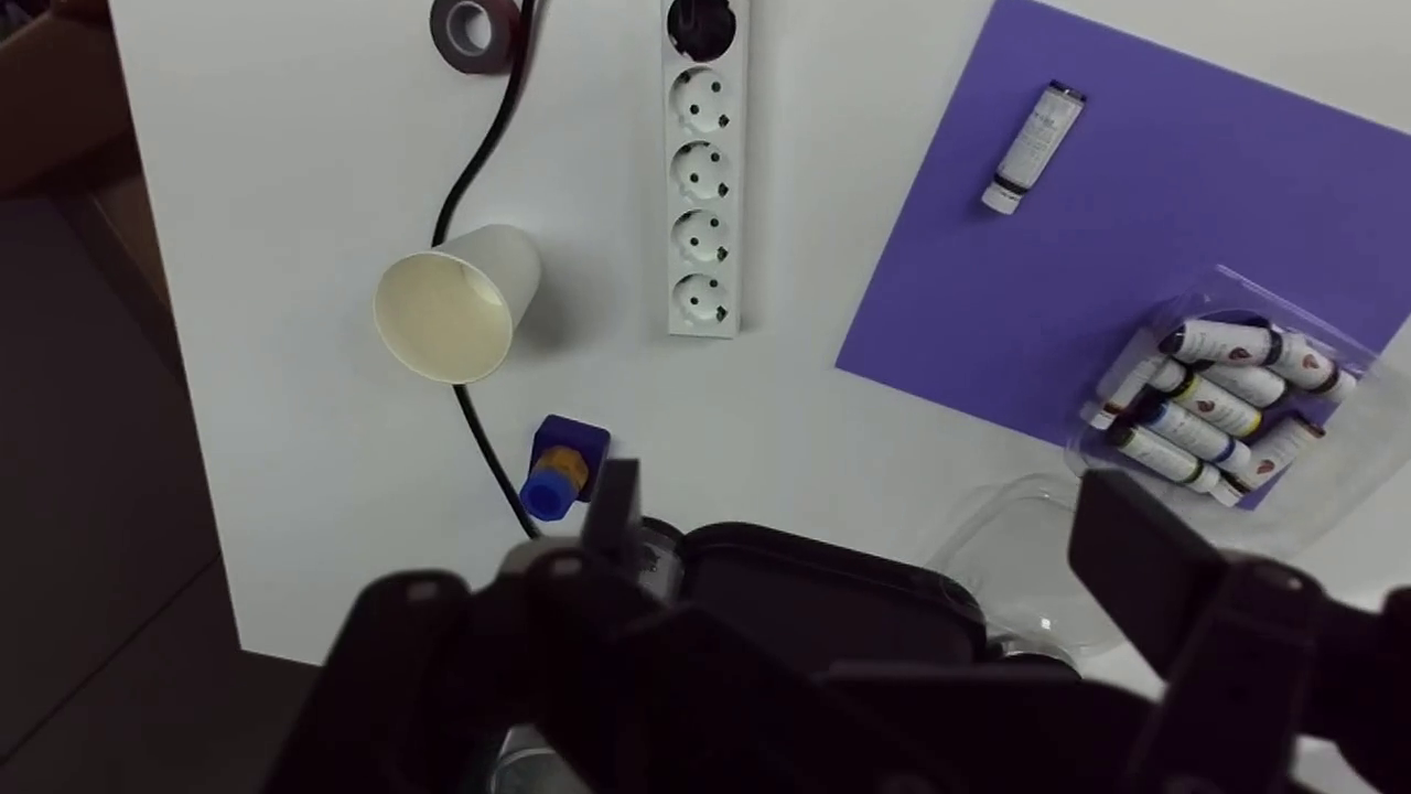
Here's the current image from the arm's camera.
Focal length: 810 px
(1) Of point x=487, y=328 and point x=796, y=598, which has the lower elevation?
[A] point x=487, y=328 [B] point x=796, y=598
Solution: B
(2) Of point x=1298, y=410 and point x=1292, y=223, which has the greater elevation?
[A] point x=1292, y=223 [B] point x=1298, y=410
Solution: B
